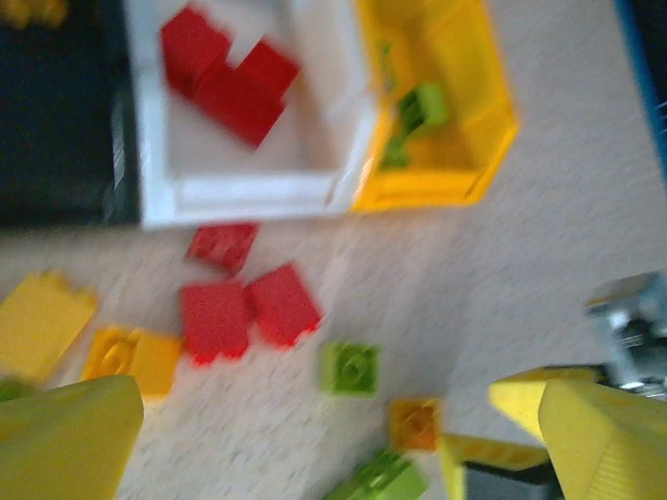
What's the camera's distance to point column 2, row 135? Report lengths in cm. 20.7 cm
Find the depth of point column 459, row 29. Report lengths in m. 0.307 m
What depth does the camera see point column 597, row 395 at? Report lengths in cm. 7.9 cm
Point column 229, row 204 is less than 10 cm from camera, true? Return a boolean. false
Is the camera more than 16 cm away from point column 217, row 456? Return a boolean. true
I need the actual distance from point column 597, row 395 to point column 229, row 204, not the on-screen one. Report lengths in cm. 18.5 cm
